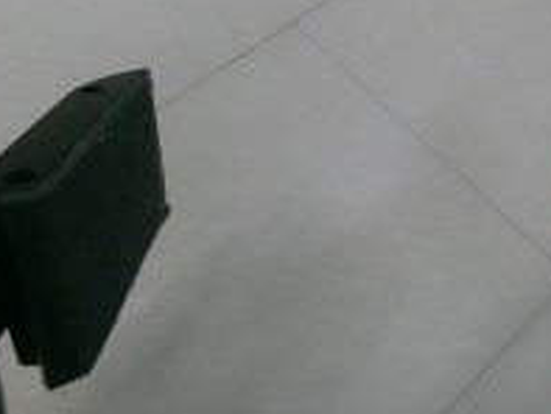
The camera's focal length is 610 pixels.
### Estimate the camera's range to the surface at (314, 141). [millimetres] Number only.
142

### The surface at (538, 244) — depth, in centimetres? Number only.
13.0

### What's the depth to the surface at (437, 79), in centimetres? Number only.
14.9

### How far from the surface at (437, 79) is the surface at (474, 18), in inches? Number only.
0.9

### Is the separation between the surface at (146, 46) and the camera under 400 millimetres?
yes

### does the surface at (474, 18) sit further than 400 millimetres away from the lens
no

